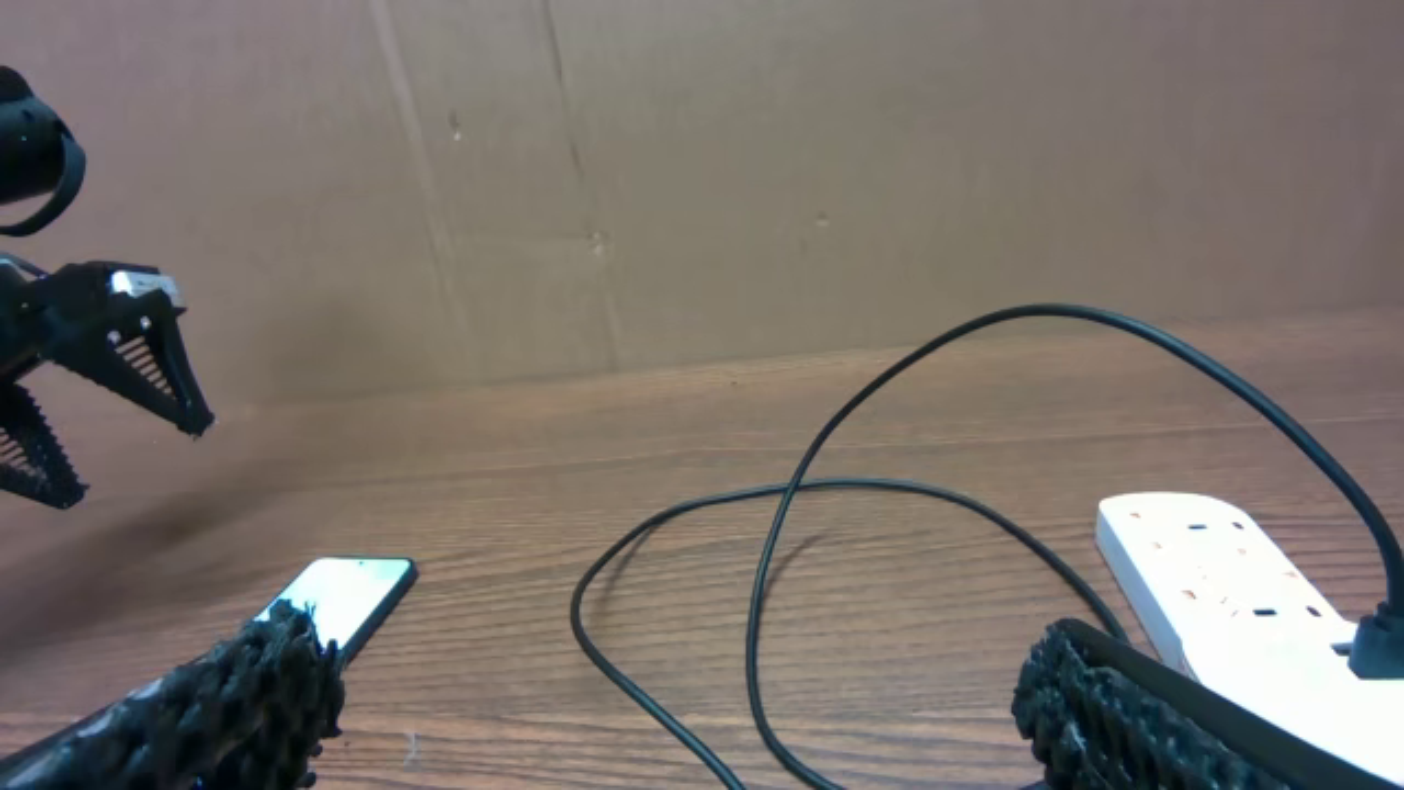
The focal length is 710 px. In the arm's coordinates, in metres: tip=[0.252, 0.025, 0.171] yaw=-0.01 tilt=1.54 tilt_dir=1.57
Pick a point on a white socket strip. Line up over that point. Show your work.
White socket strip: pixel (1251, 582)
Spot straight below the gripper: below the image
Offset right in the image ≈ 0.208 m
Offset up in the image ≈ 0.159 m
Image right, in the arm's axes = (cos(yaw), sin(yaw)) = (cos(-0.01), sin(-0.01)) = (1.000, -0.010)
Image up, in the arm's axes = (-sin(yaw), cos(yaw)) = (0.010, 1.000)
Move = offset right * image right + offset up * image up = 0.208 * (1.000, -0.010) + 0.159 * (0.010, 1.000) = (0.210, 0.157) m
Goal = tip + move = (0.252, 0.025) + (0.210, 0.157) = (0.462, 0.182) m
Length of the move = sqrt(0.210^2 + 0.157^2) = 0.262 m
Lined up to begin with (within 0.02 m)? 0.262 >= 0.02, so no
